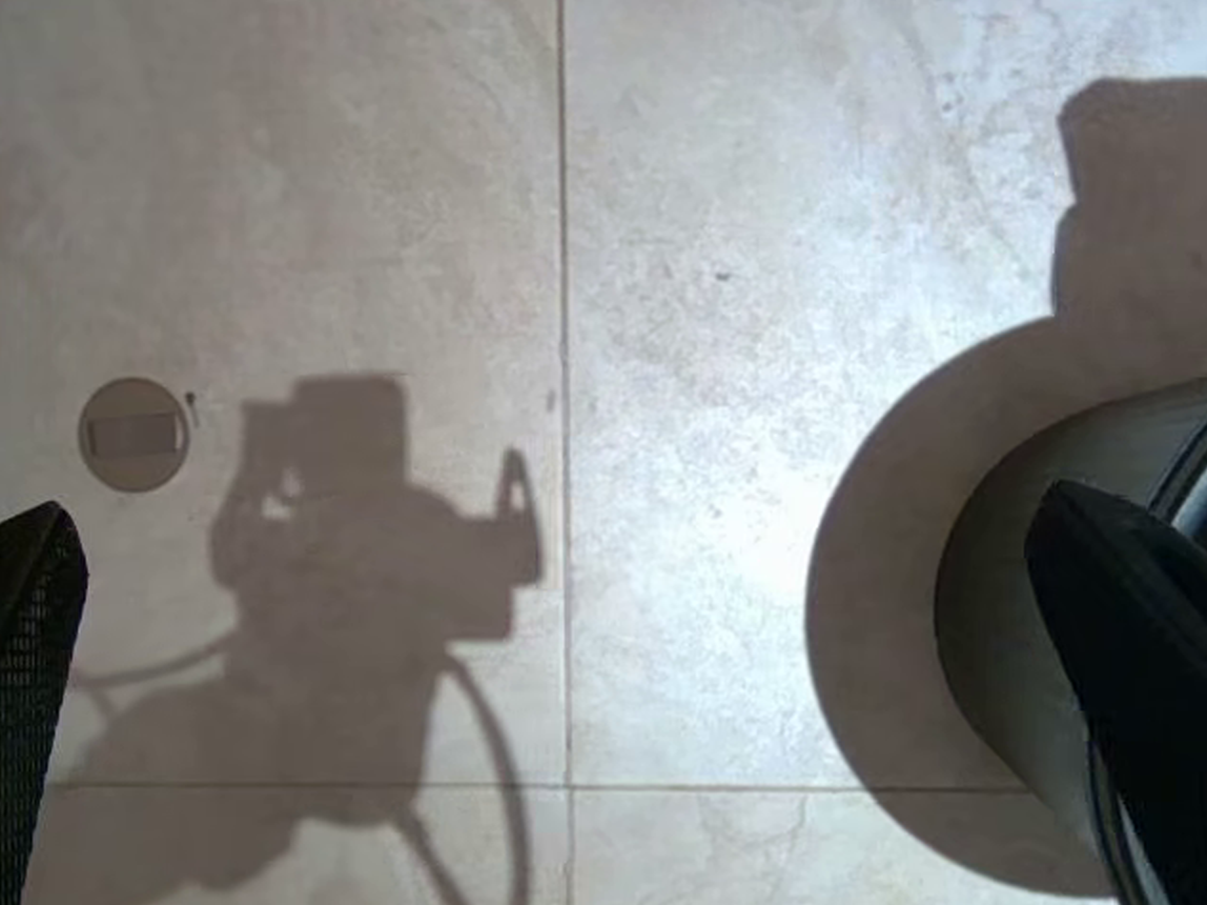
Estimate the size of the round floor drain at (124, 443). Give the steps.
True size: about 5.8 cm
Endpoints: (94, 473), (173, 395)
Size in the image = sqrt((173 - 94)^2 + (473 - 395)^2) = 111 px
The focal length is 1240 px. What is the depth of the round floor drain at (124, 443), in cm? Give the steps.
Depth = focal length * true size / size in the image = 1240 * 5.8 / 111 = 64.8 cm
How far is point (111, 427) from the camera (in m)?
0.640
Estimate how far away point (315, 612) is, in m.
0.636
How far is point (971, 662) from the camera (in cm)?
54.9
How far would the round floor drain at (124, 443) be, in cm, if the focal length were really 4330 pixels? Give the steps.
Depth = focal length * true size / size in the image = 4330 * 5.8 / 111 = 226.3 cm
